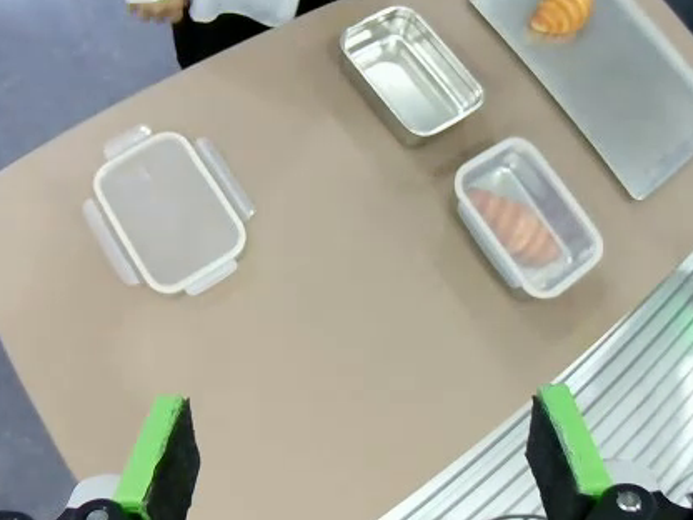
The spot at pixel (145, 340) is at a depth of 65.1 cm.
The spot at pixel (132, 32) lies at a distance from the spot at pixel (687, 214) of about 160.9 cm.
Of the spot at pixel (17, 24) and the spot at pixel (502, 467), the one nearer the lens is the spot at pixel (502, 467).
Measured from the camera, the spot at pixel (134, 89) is 164.8 cm away.
